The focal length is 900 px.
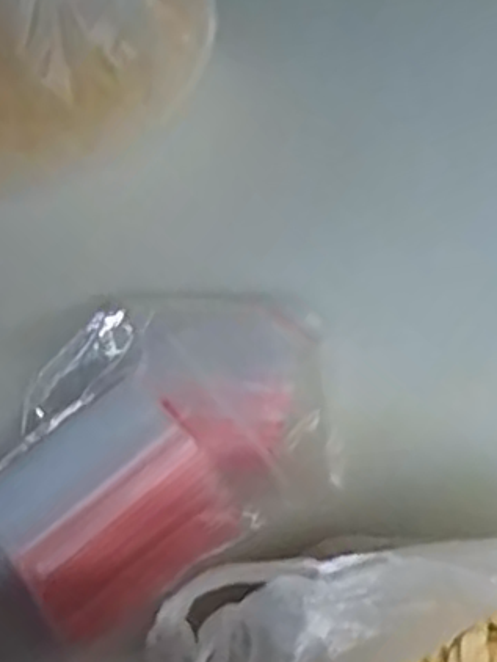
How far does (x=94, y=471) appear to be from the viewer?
0.590 m

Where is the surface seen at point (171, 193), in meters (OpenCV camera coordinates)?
(-0.066, -0.117, 0.779)

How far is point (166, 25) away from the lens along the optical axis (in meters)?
0.641

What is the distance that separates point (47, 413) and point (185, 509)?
121mm

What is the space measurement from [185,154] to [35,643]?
0.430m

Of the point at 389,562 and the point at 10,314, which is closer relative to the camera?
the point at 389,562

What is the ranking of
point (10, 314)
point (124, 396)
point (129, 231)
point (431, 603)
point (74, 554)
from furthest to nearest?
point (129, 231)
point (10, 314)
point (124, 396)
point (74, 554)
point (431, 603)

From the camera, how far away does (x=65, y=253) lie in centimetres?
71.9

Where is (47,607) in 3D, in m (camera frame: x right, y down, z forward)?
(-0.125, 0.172, 0.544)

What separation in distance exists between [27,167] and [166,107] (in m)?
0.124

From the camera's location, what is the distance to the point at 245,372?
2.060 ft

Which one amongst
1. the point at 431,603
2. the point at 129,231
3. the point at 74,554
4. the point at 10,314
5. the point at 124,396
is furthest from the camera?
the point at 129,231

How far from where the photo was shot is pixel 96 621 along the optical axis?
0.543 m

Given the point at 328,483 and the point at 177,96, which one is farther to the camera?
the point at 177,96

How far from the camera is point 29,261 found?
697 mm

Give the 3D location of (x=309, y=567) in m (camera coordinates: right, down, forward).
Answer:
(0.029, 0.114, 0.429)

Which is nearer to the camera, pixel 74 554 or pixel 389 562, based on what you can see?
pixel 389 562

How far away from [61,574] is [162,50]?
1.208 feet

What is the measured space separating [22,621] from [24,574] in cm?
2.9

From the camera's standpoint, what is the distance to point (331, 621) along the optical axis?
40.1 cm

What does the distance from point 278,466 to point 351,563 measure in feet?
0.562

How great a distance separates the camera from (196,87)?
78.2 cm

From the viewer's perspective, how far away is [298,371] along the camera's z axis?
0.631 m
